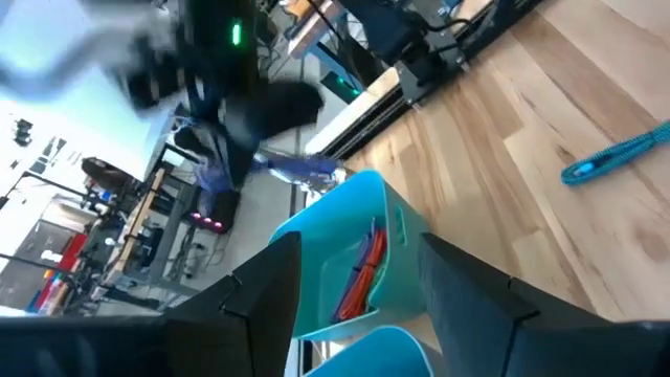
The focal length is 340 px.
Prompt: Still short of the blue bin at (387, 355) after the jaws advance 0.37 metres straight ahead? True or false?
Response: False

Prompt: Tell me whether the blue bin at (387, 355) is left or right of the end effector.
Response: right

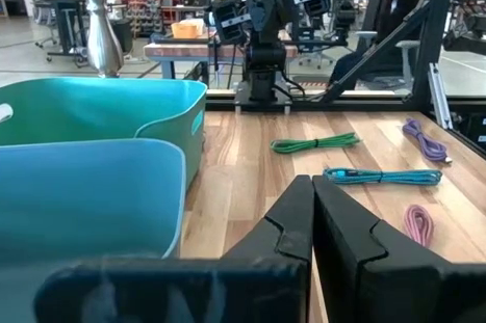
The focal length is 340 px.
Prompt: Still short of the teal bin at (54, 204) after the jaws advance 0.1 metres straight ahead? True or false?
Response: True

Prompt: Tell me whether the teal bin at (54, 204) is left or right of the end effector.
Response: left

